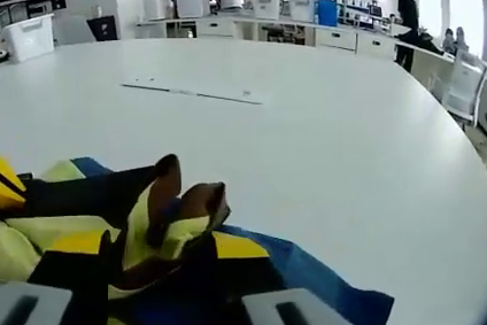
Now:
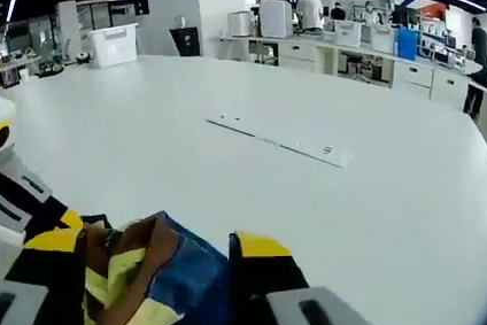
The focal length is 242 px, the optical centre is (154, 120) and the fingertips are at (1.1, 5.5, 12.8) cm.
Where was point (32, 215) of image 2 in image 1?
out of view
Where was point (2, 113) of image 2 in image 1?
out of view
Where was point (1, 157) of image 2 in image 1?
out of view
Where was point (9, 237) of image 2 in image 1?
out of view
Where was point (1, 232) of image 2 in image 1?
out of view
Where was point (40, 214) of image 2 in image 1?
out of view
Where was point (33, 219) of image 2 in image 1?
out of view
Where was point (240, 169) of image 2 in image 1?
[157, 117]
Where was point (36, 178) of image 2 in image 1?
out of view
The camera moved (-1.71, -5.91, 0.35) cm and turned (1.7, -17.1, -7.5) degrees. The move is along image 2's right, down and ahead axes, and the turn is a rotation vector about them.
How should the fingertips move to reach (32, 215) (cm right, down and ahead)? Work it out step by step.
In image 1: out of view, so can't triangulate
Depth by eye: about 18.4 cm
Right of the camera: about -10.8 cm
Down from the camera: about 8.4 cm
From the fingertips = (right, down, depth) - fingertips = (-10.8, 8.4, 18.4) - (1.1, 5.5, 12.8) = (-11.9, 2.9, 5.6) cm
If I closed now, would that point be between the fingertips? no
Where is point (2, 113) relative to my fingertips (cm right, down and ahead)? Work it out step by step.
In image 1: out of view, so can't triangulate
Depth by eye: about 16.5 cm
Right of the camera: about -12.0 cm
Down from the camera: about -0.6 cm
From the fingertips = (right, down, depth) - fingertips = (-12.0, -0.6, 16.5) - (1.1, 5.5, 12.8) = (-13.1, -6.1, 3.7) cm
If I closed now, would that point be between the fingertips? no
